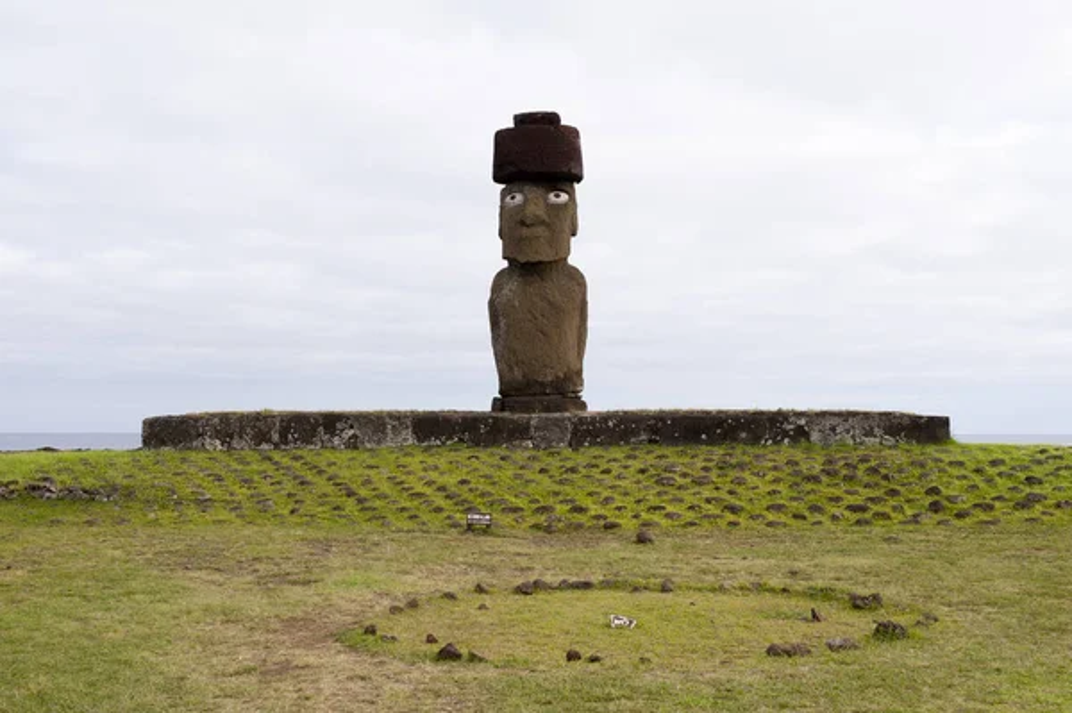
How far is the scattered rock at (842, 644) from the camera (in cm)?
756.4
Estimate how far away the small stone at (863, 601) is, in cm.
906.2
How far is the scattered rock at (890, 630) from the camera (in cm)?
786.3
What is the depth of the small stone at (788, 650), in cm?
741.4
